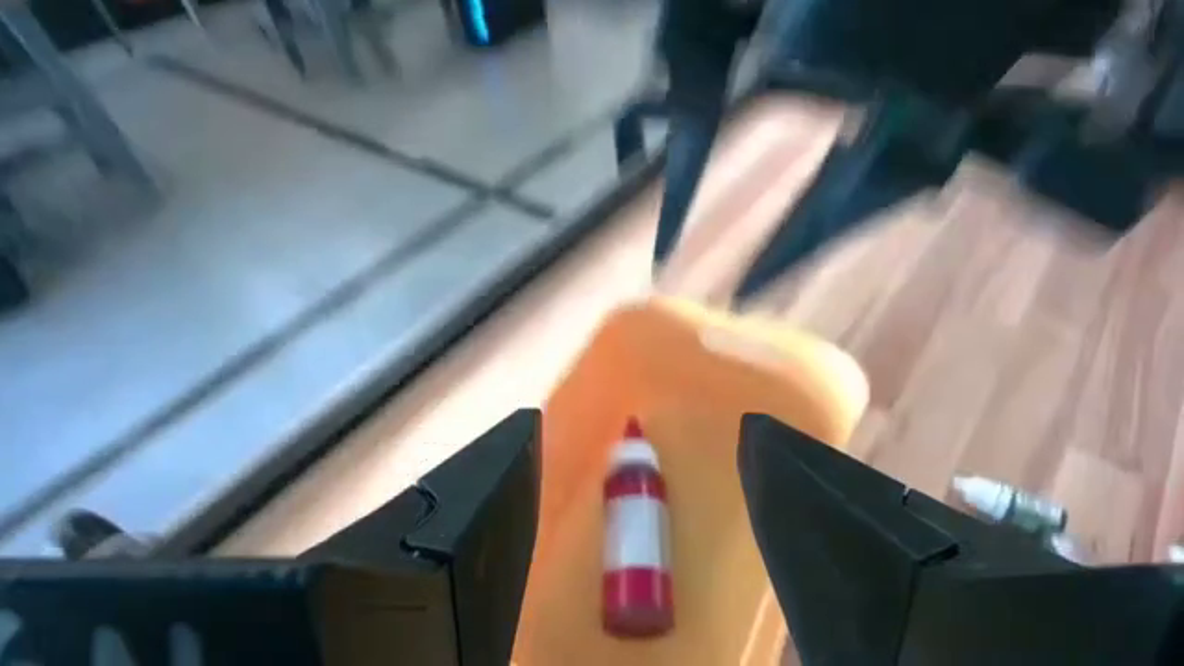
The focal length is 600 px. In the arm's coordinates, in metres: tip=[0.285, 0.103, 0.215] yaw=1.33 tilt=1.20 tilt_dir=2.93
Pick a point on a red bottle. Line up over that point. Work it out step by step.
Red bottle: at (639, 583)
Where the gripper would land: below the picture
Gap right in the picture ≈ -0.004 m
Gap up in the picture ≈ 0.062 m
Picture right, in the arm's axes = (cos(yaw), sin(yaw)) = (cos(1.33), sin(1.33)) = (0.238, 0.971)
Picture up, in the arm's axes = (-sin(yaw), cos(yaw)) = (-0.971, 0.238)
Move = gap right × picture right + gap up × picture up = -0.004 × (0.238, 0.971) + 0.062 × (-0.971, 0.238) = (-0.061, 0.011) m
New position = tip + move = (0.285, 0.103) + (-0.061, 0.011) = (0.224, 0.114) m
Length of the move = √((-0.061)² + 0.011²) = 0.062 m
Lined up to begin with (within 0.02 m)? 0.062 ≥ 0.02, so no
